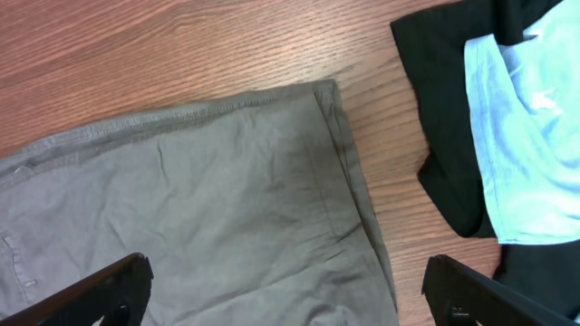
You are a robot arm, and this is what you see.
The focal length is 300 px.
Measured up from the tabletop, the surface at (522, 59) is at 2.5 centimetres.
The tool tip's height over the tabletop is 21.1 centimetres.
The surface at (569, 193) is 2.6 centimetres above the tabletop.
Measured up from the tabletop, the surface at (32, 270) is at 1.6 centimetres.
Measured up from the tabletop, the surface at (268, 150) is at 0.0 centimetres.
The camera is 29.5 centimetres above the tabletop.
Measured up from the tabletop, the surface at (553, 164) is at 2.9 centimetres.
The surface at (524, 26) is 1.7 centimetres above the tabletop.
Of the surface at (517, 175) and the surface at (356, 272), the surface at (517, 175) is higher.
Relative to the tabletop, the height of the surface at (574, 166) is 2.5 centimetres.
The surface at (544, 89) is 2.7 centimetres above the tabletop.
